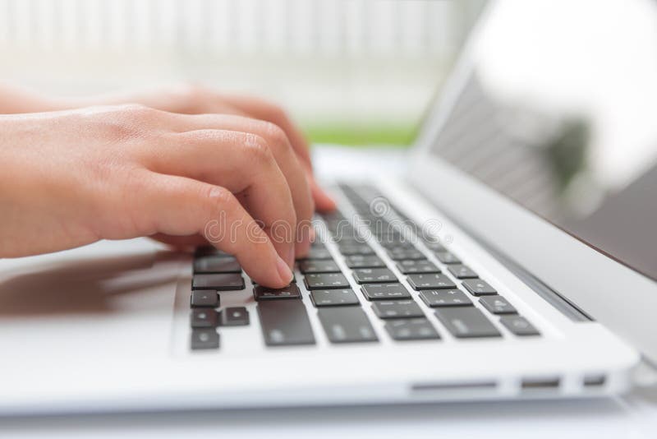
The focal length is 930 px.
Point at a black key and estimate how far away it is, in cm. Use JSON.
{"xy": [466, 322], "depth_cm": 29.1}
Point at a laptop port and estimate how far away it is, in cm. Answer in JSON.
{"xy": [452, 386], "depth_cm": 26.5}
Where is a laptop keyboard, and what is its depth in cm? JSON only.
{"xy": [372, 288], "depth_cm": 32.5}
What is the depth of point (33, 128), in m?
0.32
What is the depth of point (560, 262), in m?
0.34
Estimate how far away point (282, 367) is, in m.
0.26
